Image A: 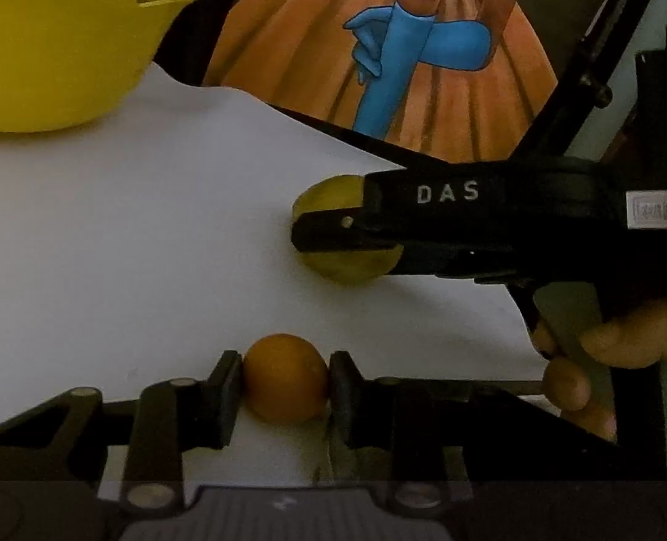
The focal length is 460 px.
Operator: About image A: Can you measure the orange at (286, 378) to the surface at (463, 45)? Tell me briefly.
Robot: Around 672mm.
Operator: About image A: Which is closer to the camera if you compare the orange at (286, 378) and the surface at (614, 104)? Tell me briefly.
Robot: The orange at (286, 378) is nearer the lens.
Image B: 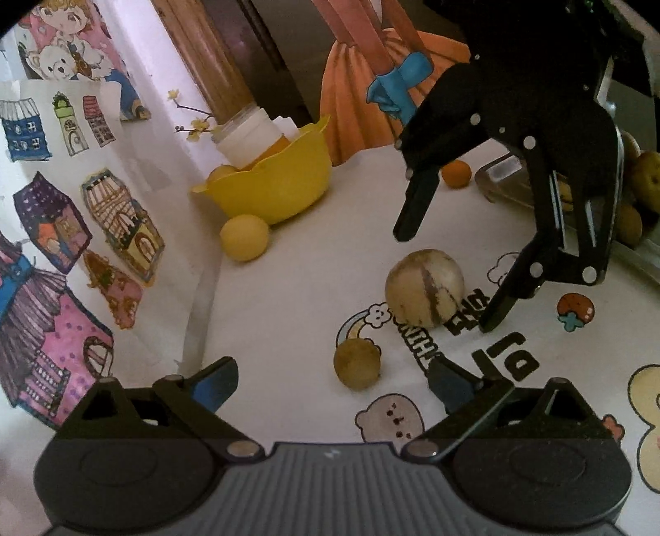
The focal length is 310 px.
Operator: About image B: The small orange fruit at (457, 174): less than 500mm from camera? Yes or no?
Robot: yes
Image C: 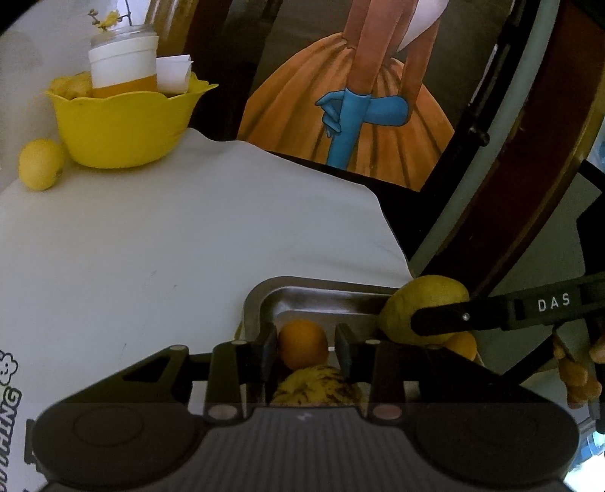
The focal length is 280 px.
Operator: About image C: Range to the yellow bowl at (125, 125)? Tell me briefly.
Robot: Roughly 204mm.
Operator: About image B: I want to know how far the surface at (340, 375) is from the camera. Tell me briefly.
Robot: Somewhere near 161mm.
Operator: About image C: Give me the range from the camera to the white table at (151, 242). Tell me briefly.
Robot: 204mm.
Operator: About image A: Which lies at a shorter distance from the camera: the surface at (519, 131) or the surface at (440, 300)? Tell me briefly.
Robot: Going with the surface at (440, 300).
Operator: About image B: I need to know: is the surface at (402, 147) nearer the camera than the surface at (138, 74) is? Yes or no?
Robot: yes
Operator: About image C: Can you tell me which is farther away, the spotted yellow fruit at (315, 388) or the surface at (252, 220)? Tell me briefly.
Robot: The surface at (252, 220) is further away.
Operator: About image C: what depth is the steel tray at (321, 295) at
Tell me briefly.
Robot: Approximately 213mm.
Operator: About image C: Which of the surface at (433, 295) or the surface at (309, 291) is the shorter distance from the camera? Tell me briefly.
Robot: Looks like the surface at (433, 295).
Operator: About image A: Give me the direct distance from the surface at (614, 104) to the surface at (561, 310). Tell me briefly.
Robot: Best guess: 843mm.
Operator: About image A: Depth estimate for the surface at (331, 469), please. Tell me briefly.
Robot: Somewhere near 153mm.
